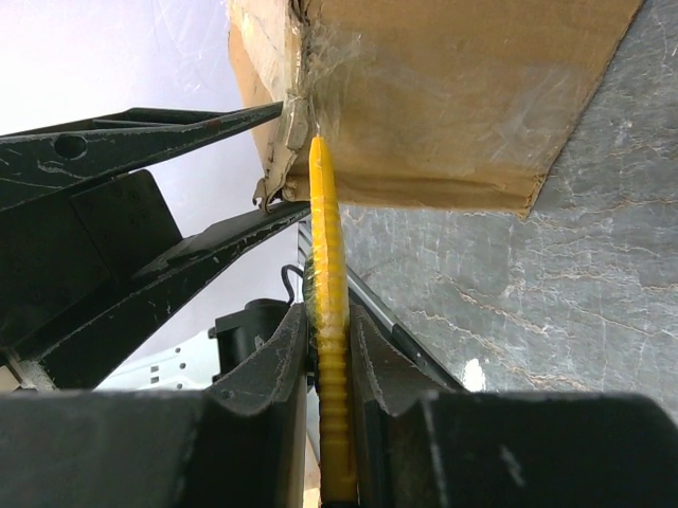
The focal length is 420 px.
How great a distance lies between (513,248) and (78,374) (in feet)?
0.712

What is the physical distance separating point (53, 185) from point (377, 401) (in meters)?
0.128

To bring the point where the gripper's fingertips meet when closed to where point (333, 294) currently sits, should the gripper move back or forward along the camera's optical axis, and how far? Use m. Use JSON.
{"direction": "back", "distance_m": 0.031}

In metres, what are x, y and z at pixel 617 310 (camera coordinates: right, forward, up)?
(0.123, 0.179, -0.024)

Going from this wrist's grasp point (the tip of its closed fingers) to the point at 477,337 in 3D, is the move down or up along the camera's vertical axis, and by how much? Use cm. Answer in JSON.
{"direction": "down", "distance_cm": 3.4}

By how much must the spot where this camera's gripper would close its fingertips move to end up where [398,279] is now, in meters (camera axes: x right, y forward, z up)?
(0.058, 0.226, -0.002)

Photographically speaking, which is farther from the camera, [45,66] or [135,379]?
[45,66]

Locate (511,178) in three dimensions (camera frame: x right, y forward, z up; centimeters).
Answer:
(8.6, 20.5, 3.8)

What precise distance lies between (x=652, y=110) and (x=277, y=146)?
0.147 meters

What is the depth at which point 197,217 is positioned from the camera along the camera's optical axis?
2.125ft

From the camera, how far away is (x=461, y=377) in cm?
29.4

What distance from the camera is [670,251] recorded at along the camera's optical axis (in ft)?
0.516

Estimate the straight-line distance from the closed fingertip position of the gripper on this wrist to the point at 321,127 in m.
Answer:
0.069

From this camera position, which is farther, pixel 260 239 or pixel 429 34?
pixel 260 239

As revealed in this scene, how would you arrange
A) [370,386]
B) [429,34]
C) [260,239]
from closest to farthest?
[370,386] < [429,34] < [260,239]

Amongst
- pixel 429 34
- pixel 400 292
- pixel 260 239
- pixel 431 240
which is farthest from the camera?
pixel 400 292

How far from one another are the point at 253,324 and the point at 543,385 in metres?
0.245

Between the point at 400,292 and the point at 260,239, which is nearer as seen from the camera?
the point at 260,239

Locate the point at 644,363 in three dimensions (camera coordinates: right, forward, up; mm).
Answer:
(127, 170, -45)

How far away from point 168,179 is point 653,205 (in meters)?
0.595

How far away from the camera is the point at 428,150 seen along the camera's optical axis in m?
0.181

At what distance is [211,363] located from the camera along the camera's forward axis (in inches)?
14.97

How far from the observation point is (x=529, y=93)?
0.574ft

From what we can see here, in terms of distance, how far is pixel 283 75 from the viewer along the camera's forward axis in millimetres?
145

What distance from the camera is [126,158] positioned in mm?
144

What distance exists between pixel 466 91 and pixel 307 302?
11.0 cm

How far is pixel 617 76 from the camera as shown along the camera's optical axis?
6.77 inches
